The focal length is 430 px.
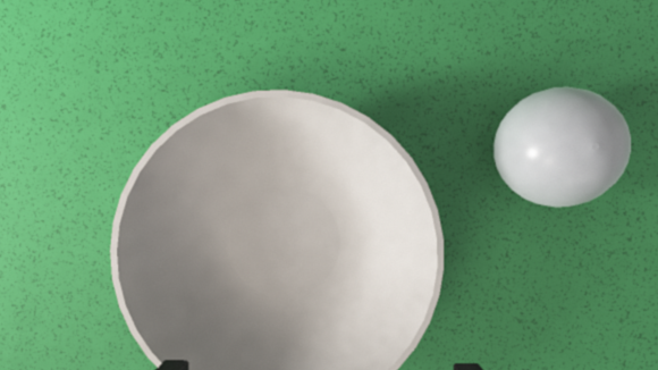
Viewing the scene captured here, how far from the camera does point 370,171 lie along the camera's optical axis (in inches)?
8.67

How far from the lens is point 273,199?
23.4 cm

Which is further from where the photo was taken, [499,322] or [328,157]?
[499,322]

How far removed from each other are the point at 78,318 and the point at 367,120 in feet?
0.640

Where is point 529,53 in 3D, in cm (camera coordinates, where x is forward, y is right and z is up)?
(23.6, 10.7, 7.0)

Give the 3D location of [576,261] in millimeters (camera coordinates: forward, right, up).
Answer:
(244, 138, -43)

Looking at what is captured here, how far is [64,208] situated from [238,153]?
10.5 cm

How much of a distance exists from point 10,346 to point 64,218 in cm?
8.1

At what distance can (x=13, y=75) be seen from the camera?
0.230 metres

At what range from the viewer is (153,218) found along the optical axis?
0.700 ft

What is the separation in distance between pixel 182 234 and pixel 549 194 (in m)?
0.180

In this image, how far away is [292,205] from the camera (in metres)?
0.234

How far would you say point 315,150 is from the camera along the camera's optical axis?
0.225m

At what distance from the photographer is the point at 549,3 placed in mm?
234

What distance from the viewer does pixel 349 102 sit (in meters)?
0.235
